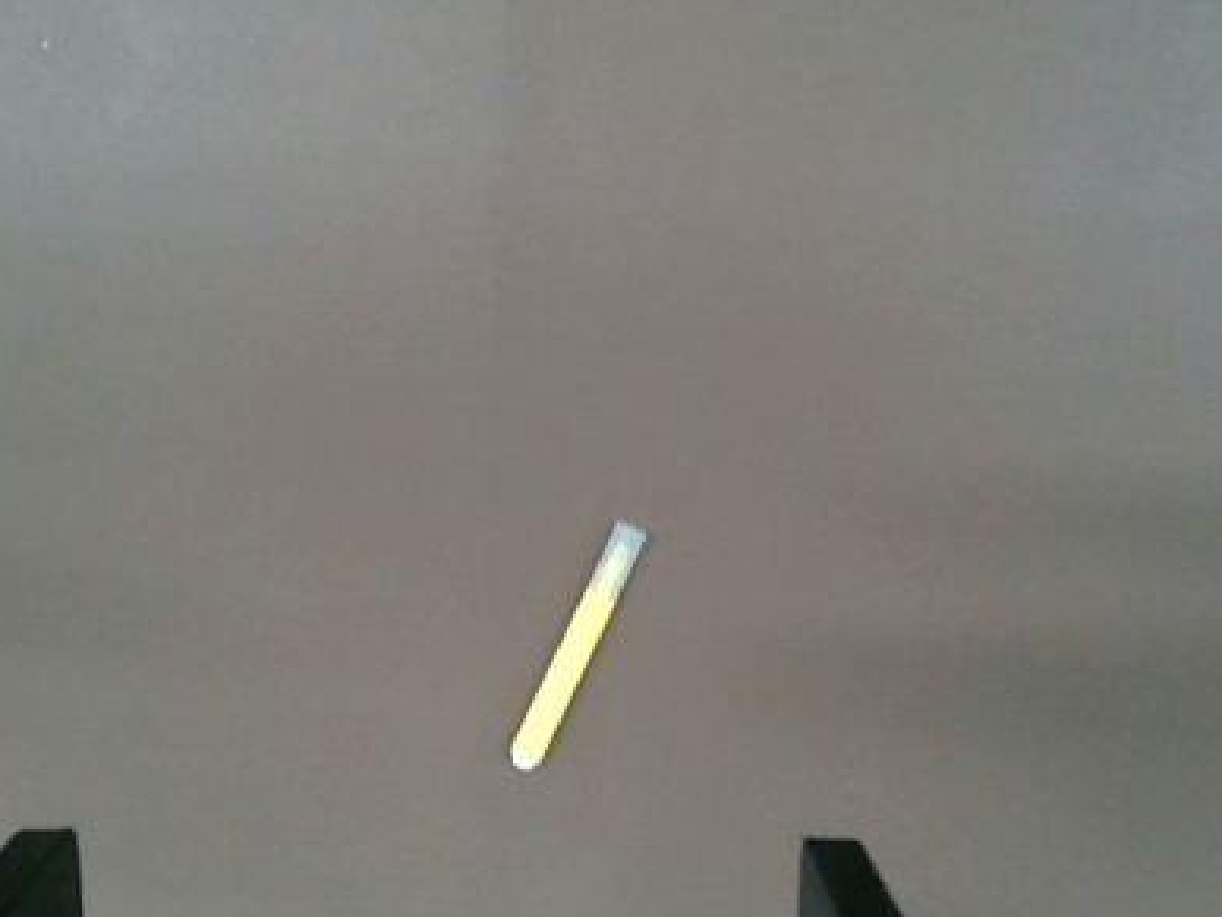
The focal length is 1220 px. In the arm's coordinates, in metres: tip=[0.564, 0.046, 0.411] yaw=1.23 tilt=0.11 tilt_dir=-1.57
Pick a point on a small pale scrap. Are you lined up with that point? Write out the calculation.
Small pale scrap: pixel (622, 556)
Going straight down, the gripper lands at: (595, 412)
Gap right in the picture ≈ 0.012 m
Gap up in the picture ≈ -0.069 m
Picture right, in the arm's axes = (cos(yaw), sin(yaw)) = (cos(1.23), sin(1.23)) = (0.334, 0.942)
Picture up, in the arm's axes = (-sin(yaw), cos(yaw)) = (-0.942, 0.334)
Move = gap right × picture right + gap up × picture up = 0.012 × (0.334, 0.942) + (-0.069) × (-0.942, 0.334) = (0.069, -0.012) m
New position = tip + move = (0.564, 0.046) + (0.069, -0.012) = (0.633, 0.034) m
Length of the move = √(0.069² + (-0.012)²) = 0.070 m
Lined up (within 0.02 m)? 0.070 ≥ 0.02, so no
